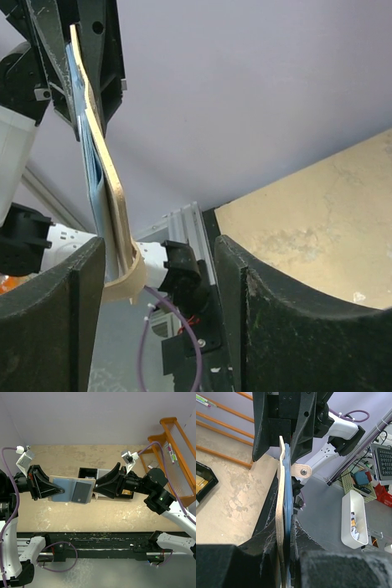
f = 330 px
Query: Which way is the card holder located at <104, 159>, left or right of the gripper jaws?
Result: left
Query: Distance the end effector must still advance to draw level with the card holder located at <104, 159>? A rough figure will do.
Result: 27mm
